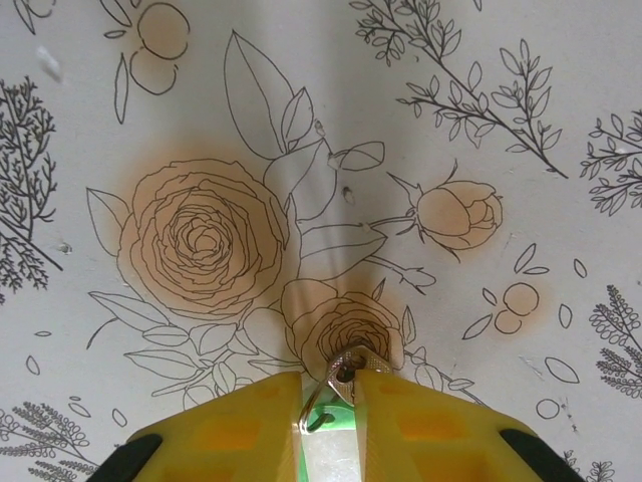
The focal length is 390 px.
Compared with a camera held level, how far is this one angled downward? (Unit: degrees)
75°

